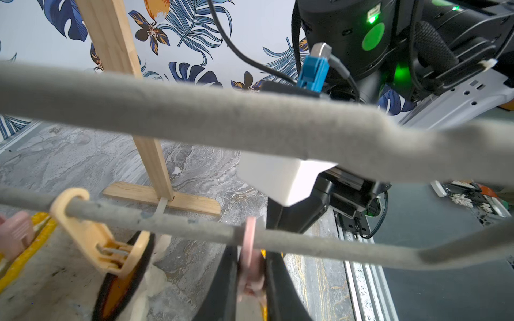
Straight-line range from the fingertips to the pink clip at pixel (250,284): 0.015 m.
